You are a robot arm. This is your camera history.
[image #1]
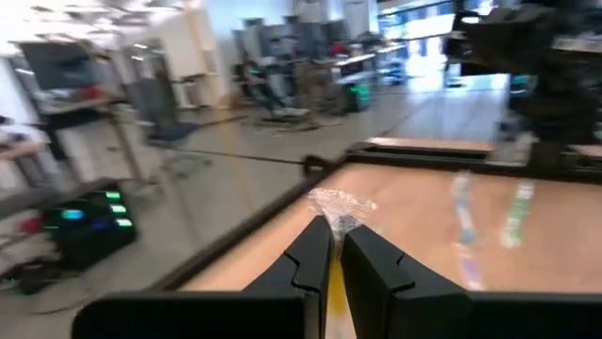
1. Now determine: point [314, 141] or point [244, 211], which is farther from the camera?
Point [314, 141] is the farther one.
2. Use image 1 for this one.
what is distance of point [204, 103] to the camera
About 5.0 metres.
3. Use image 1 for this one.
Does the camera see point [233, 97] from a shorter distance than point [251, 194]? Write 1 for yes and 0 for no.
0
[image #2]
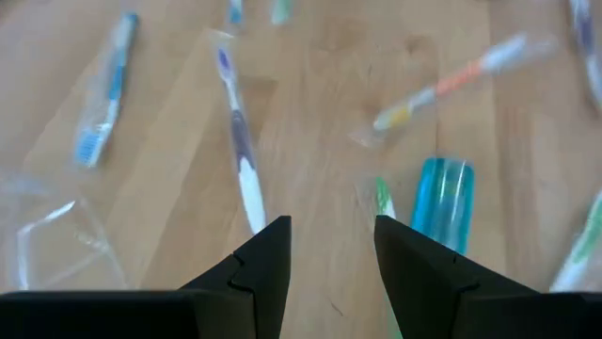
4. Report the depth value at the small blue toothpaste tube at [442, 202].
About 0.2 metres from the camera.
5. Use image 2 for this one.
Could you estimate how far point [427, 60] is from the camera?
Roughly 0.3 metres.
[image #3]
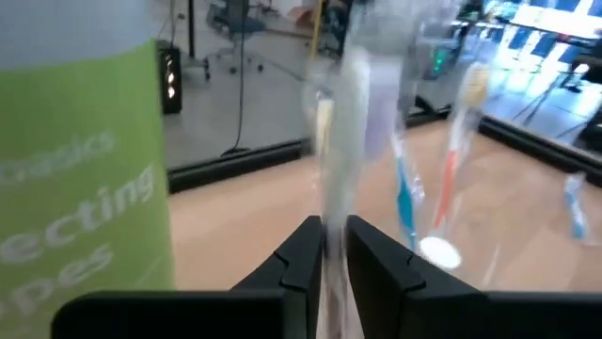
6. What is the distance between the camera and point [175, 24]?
The depth is 2.9 metres.
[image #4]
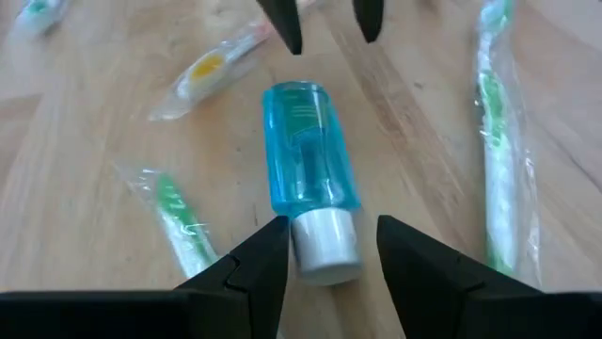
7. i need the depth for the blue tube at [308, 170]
It's roughly 0.1 metres from the lens.
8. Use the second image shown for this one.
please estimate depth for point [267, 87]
Somewhere near 0.3 metres.
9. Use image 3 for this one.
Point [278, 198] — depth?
Point [278, 198] sits about 0.3 metres away.
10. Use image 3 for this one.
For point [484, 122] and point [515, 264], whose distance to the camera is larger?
Point [484, 122].
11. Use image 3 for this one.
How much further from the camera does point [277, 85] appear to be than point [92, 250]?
Roughly 3.0 metres.
